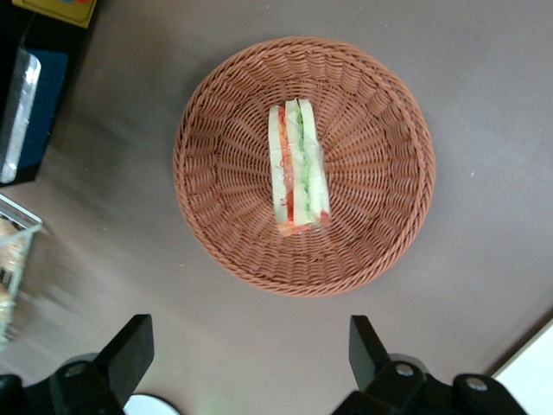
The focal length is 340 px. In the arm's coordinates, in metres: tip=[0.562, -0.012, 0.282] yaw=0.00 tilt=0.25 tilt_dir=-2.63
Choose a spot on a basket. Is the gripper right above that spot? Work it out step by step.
Basket: at (373, 134)
Spot straight below the gripper: (300, 223)
Gap right in the image ≈ 0.066 m
Gap up in the image ≈ 0.073 m
Image right, in the arm's axes = (cos(yaw), sin(yaw)) = (cos(0.00), sin(0.00)) = (1.000, 0.000)
Image up, in the arm's axes = (-sin(yaw), cos(yaw)) = (0.000, 1.000)
Move = gap right · image right + gap up · image up = 0.066 · (1.000, 0.000) + 0.073 · (0.000, 1.000) = (0.066, 0.073) m
Goal = tip + move = (0.562, -0.012) + (0.066, 0.073) = (0.628, 0.061) m
Distance to move = √(0.066² + 0.073²) = 0.098 m
Lined up (within 0.02 m)? 0.098 ≥ 0.02, so no
